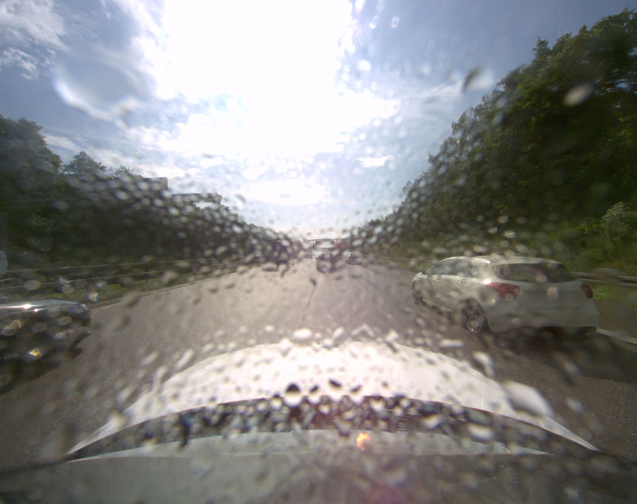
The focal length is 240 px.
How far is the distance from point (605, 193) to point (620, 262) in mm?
6315

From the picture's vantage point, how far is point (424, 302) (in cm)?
641

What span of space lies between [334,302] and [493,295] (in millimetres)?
4249

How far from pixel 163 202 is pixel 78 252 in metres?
25.0

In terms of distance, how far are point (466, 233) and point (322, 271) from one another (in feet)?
62.3

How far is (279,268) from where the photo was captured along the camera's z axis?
23.3 meters

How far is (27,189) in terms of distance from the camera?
2536cm

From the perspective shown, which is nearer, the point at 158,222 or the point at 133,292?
the point at 133,292

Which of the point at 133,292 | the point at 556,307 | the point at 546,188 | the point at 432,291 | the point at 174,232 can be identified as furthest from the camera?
the point at 174,232

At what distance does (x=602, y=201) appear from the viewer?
43.1ft

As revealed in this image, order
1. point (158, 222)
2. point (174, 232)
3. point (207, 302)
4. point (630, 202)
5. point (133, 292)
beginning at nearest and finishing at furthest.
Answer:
1. point (207, 302)
2. point (133, 292)
3. point (630, 202)
4. point (158, 222)
5. point (174, 232)

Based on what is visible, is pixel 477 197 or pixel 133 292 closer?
pixel 133 292

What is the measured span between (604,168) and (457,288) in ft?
55.0

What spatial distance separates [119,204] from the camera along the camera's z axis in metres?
20.6

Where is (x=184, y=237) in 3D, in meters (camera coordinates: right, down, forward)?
(-35.22, -3.34, 60.49)

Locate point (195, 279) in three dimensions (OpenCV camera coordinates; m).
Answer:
(-7.29, 1.65, 13.61)

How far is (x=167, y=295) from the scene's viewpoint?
8.95 m

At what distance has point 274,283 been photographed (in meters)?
11.8

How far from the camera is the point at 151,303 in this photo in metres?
7.53

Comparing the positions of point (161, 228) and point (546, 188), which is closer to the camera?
point (546, 188)

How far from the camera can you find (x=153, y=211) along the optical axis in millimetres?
21645

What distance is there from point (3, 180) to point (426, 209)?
153 ft

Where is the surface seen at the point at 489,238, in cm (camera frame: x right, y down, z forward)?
(1387, -100, 1986)
